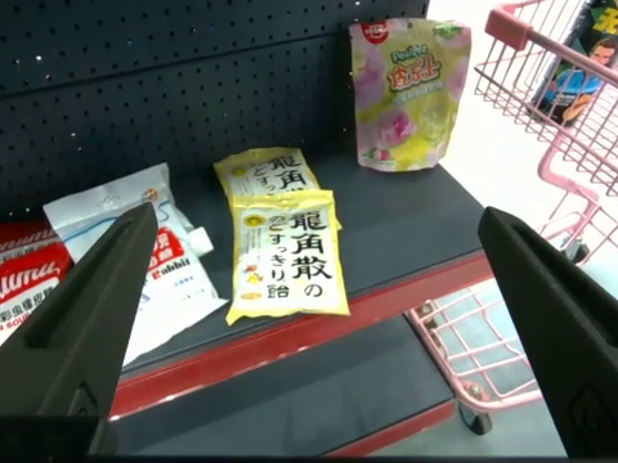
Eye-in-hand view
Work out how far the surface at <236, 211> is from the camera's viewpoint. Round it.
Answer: 21 inches.
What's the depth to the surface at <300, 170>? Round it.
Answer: 24 inches.
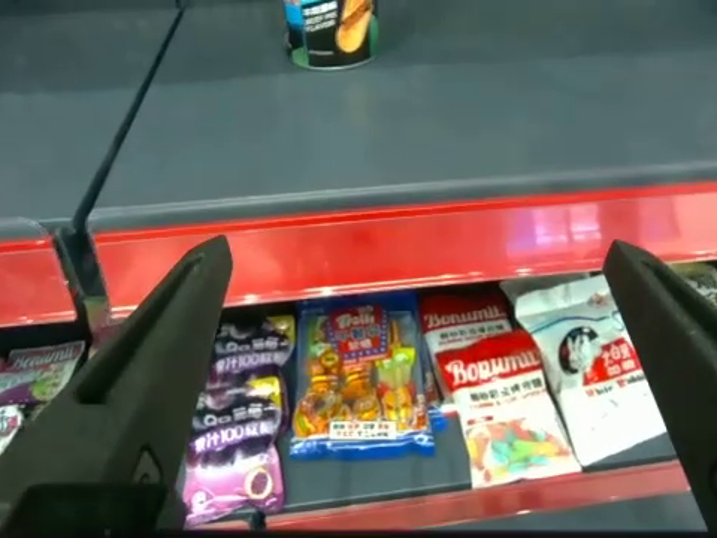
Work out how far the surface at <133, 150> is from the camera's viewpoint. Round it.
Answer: 11 inches.
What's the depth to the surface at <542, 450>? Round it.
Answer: 21 inches.
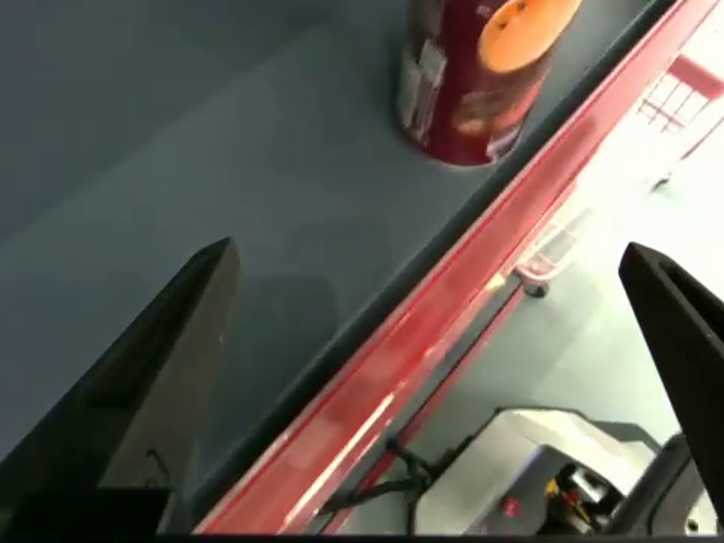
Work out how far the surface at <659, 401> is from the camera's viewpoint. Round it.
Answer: 45 inches.
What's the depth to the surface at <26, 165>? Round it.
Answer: 9 inches.
